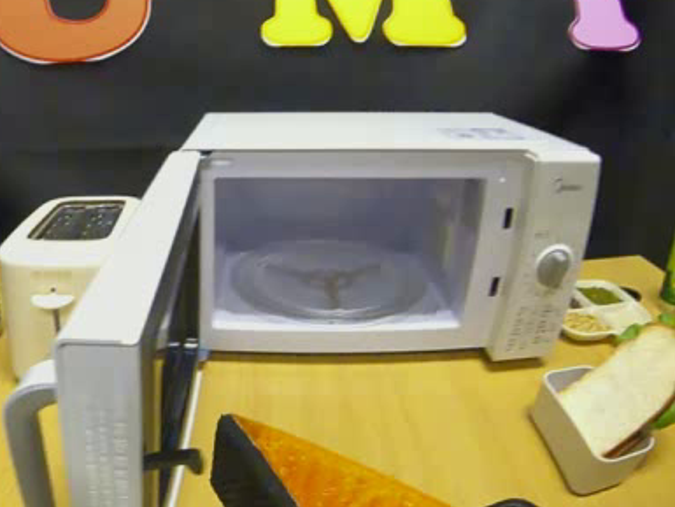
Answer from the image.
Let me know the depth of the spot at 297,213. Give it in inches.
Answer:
About 26.8in from the camera.
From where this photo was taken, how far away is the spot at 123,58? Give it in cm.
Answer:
The depth is 72.0cm.
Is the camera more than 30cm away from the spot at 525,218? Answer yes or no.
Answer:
yes
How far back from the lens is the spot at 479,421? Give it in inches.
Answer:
The depth is 19.1in.
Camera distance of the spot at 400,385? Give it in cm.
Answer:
The depth is 53.7cm.
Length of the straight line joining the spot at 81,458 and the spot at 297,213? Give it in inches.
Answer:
Straight line: 20.4in.
